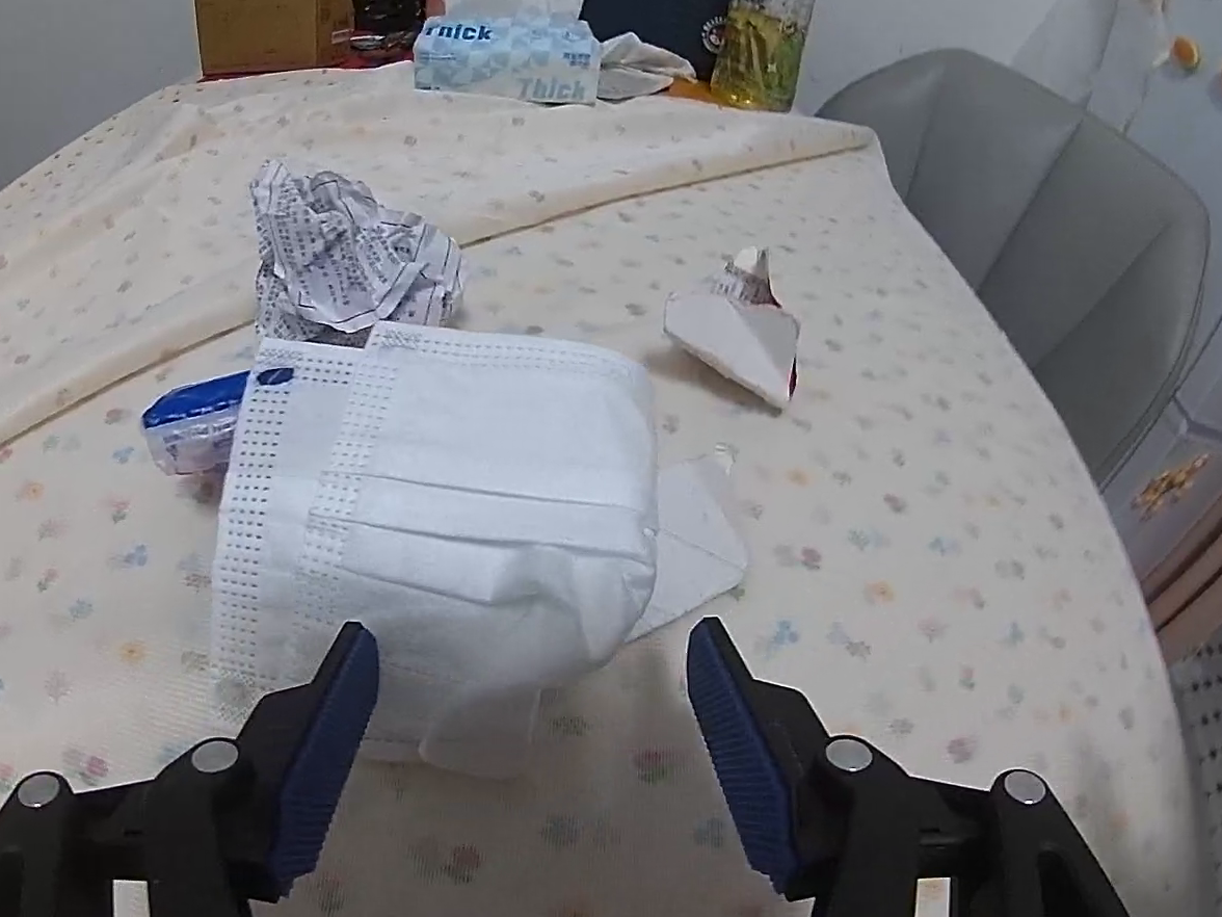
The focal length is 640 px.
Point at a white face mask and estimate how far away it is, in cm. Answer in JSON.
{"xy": [451, 492], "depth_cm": 12.1}
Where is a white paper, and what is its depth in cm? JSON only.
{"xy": [341, 262], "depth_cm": 18.2}
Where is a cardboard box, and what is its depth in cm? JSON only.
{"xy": [260, 22], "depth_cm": 46.4}
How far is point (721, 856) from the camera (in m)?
0.116
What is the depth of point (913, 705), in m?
0.141
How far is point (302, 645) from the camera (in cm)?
11.2
